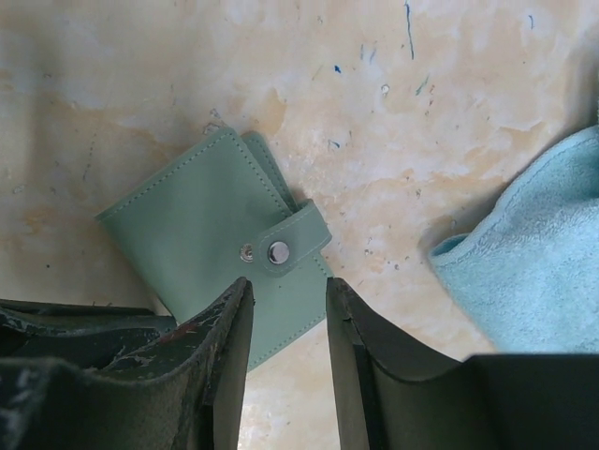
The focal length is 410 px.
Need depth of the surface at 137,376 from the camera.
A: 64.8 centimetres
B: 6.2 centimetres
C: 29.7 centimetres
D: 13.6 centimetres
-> B
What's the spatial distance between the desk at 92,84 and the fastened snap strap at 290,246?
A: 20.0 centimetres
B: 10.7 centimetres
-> B
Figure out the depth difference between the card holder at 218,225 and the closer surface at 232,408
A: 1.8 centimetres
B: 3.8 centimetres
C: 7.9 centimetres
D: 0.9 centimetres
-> C
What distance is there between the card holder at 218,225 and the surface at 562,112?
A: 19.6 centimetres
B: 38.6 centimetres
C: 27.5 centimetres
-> A
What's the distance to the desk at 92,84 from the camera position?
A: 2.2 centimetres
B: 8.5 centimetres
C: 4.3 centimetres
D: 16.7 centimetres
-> D
